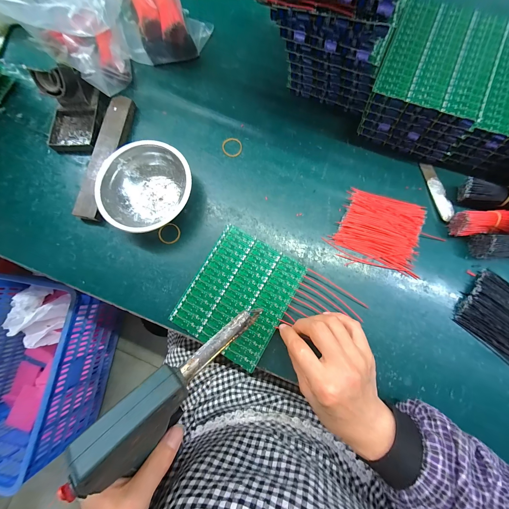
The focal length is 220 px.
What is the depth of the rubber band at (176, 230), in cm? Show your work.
Edges: (157, 233), (181, 233)
Real size ≈ 3.3 cm
Size in pixels = 181 − 157 = 24 px
Distance from the camera = focal length × real size / size in pixels = 220 × 3.3 / 24 = 30.2 cm
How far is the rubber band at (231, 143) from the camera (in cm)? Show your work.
Edges: (221, 147), (242, 147)
Real size ≈ 3.3 cm
Size in pixels = 242 − 221 = 21 px
Distance from the camera = focal length × real size / size in pixels = 220 × 3.3 / 21 = 34.6 cm
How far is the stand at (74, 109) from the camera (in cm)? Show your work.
Edges: (64, 65), (64, 152)
Real size ≈ 13.1 cm
Size in pixels = 152 − 65 = 87 px
Distance from the camera = focal length × real size / size in pixels = 220 × 13.1 / 87 = 33.1 cm
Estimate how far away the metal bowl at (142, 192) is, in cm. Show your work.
Edges: (94, 186), (192, 186)
Real size ≈ 13.6 cm
Size in pixels = 192 − 94 = 98 px
Distance from the camera = focal length × real size / size in pixels = 220 × 13.6 / 98 = 30.5 cm
